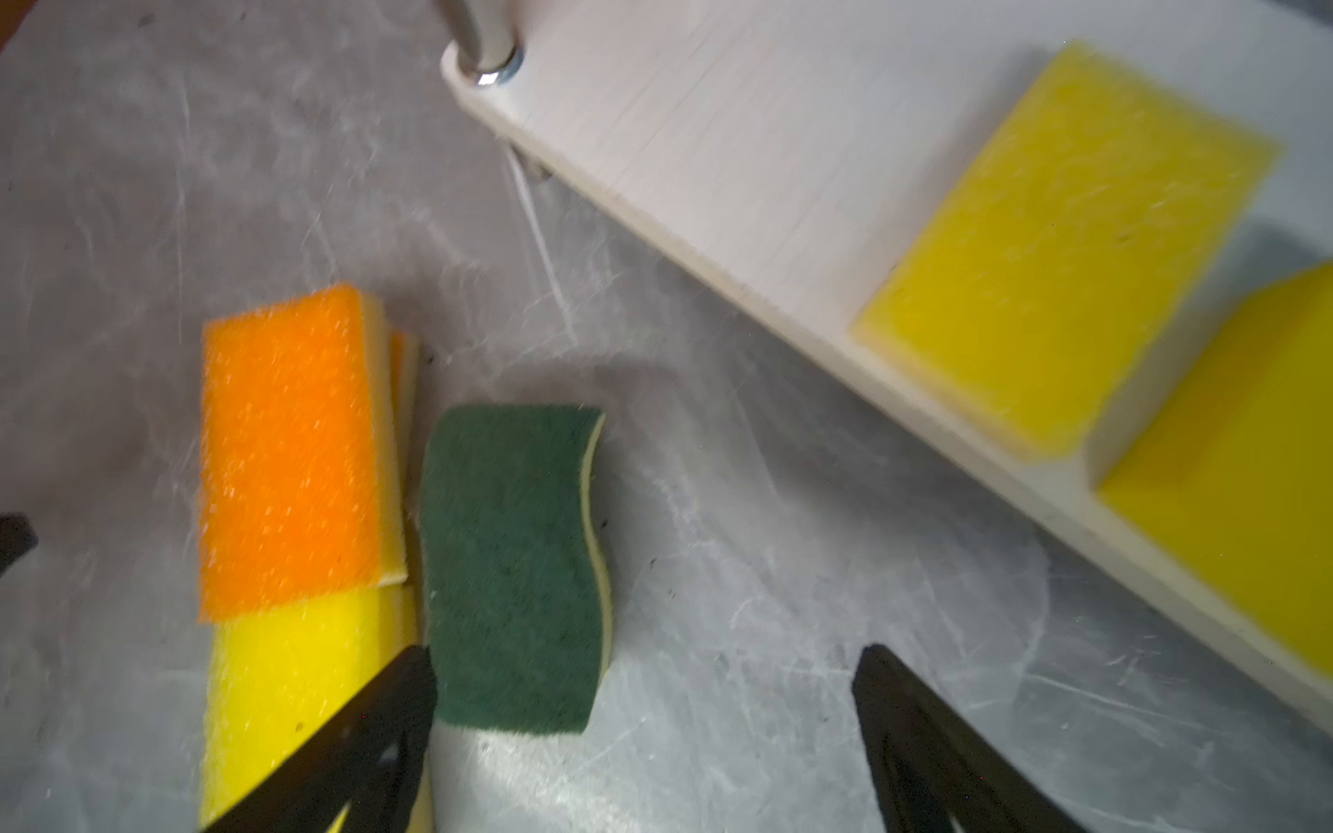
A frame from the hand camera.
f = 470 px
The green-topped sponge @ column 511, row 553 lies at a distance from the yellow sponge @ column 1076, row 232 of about 210 millimetres.
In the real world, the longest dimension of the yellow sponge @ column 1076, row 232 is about 113 millimetres.
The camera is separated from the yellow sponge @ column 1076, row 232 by 141 millimetres.
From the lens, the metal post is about 190 millimetres away.
